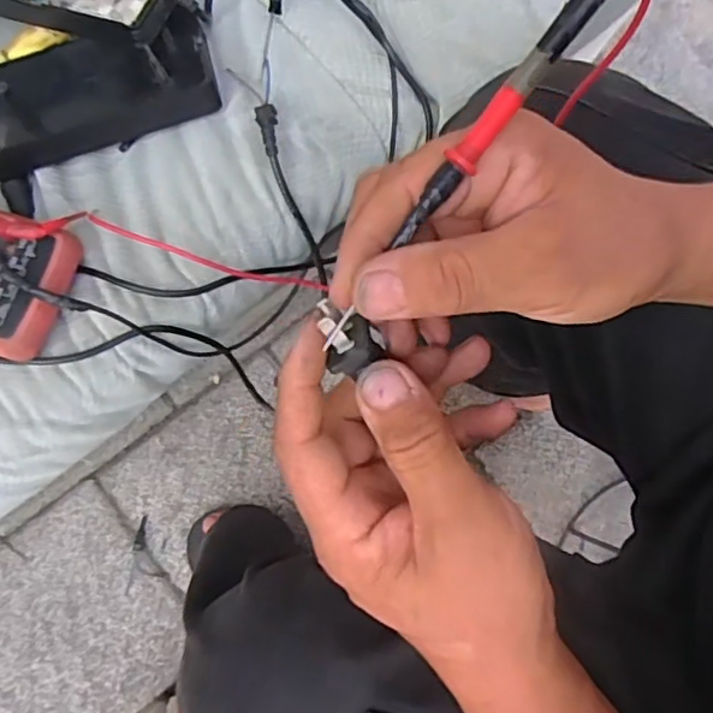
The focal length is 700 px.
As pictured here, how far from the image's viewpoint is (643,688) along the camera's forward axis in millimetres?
391

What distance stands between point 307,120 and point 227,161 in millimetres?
61

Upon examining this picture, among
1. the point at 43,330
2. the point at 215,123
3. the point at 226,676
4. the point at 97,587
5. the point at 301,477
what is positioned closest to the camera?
the point at 301,477

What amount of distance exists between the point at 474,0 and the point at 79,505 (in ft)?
2.20

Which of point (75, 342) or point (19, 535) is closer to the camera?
point (75, 342)

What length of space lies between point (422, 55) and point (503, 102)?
249 mm

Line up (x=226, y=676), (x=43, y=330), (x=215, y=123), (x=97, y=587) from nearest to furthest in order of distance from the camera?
(x=226, y=676) < (x=43, y=330) < (x=215, y=123) < (x=97, y=587)

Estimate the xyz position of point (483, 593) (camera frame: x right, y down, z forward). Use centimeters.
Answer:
(4.5, 8.4, 25.1)

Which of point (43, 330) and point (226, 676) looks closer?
point (226, 676)

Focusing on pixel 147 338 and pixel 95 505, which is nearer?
pixel 147 338

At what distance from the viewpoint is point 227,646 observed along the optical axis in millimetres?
329

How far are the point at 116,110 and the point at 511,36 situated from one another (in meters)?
0.28

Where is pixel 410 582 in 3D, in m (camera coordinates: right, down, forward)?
(0.020, 0.082, 0.258)

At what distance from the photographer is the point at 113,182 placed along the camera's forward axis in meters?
0.47

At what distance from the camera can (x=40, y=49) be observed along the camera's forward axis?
482 millimetres

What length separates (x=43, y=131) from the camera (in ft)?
1.58

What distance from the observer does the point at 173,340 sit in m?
0.48

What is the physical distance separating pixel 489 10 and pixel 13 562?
2.446 feet

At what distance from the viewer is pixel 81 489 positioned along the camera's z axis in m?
0.81

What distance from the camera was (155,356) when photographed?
0.48 m

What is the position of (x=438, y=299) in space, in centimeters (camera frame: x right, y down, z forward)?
(2.9, -2.0, 24.5)

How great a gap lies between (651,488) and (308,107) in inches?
13.33

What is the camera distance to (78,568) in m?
0.80
